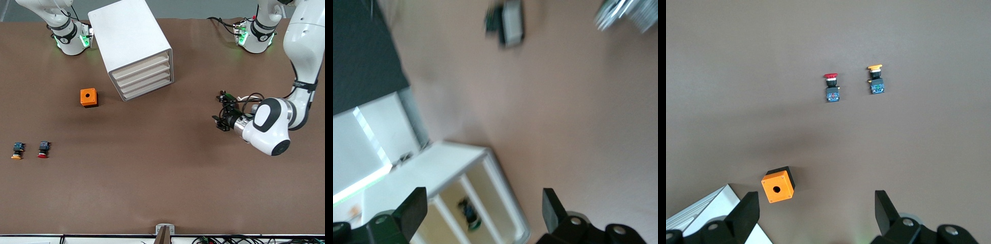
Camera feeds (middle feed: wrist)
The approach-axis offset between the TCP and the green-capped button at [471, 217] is 32 centimeters.
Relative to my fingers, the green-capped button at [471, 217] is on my left.
